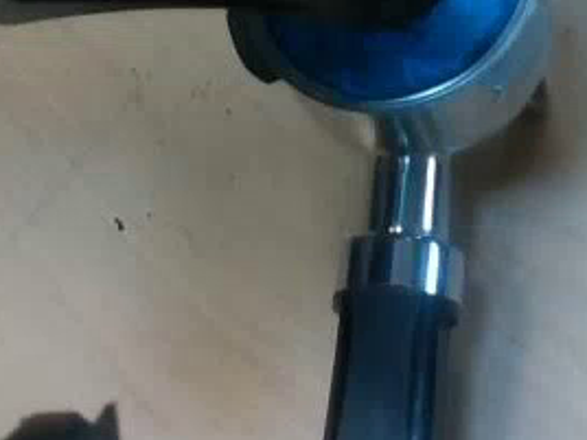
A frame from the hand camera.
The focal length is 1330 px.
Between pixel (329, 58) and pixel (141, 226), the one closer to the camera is pixel (329, 58).
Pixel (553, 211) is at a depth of 0.298 m.
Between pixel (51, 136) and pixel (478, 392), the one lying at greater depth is pixel (51, 136).
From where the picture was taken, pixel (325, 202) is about 0.316 m away.
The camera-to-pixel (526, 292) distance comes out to 0.292 m.
